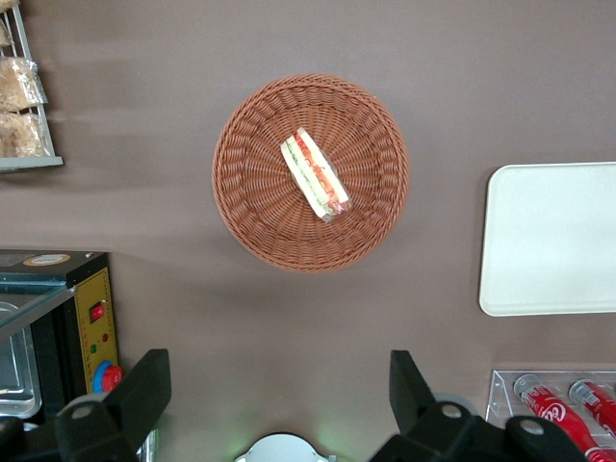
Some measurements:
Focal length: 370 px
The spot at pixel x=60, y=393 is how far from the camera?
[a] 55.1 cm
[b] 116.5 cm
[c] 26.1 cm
[a] 55.1 cm

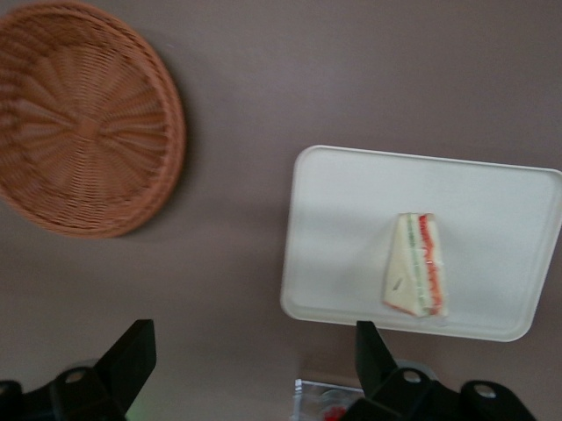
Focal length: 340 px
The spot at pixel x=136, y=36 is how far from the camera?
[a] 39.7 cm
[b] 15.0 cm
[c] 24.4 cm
[a] 39.7 cm

